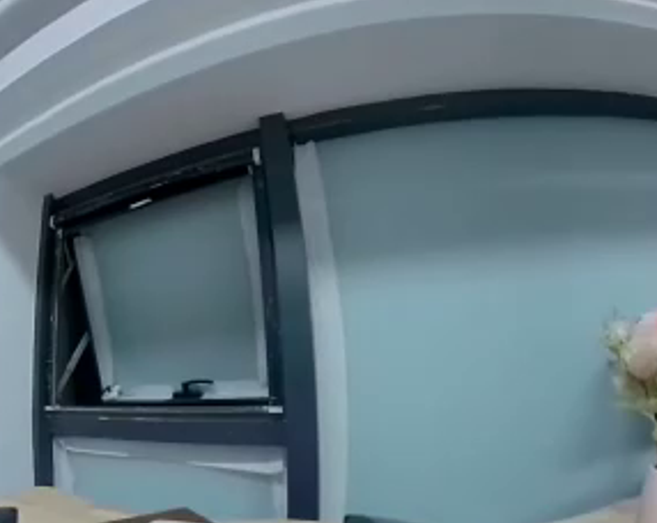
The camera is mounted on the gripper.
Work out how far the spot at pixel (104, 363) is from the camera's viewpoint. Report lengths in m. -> approximately 1.148 m
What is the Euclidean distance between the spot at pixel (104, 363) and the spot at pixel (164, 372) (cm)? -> approximately 27.9 cm
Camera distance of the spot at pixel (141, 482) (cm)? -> approximately 82.3 cm
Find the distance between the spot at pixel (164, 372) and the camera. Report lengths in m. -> approximately 1.162 m
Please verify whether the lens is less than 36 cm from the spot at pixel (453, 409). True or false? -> false
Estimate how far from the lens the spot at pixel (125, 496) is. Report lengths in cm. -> approximately 80.5 cm
